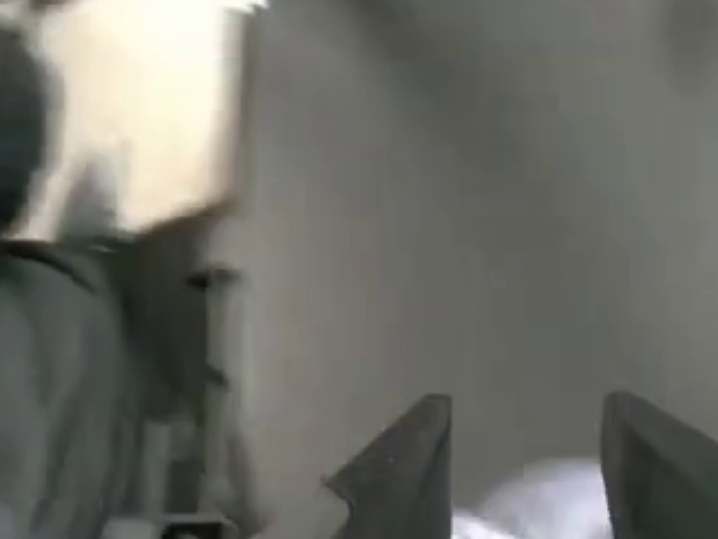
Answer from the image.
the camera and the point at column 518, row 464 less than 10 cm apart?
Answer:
No.
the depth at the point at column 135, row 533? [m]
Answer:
~0.301 m.
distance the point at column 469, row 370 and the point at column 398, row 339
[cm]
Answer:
~3.8 cm.
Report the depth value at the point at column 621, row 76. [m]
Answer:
~0.287 m.
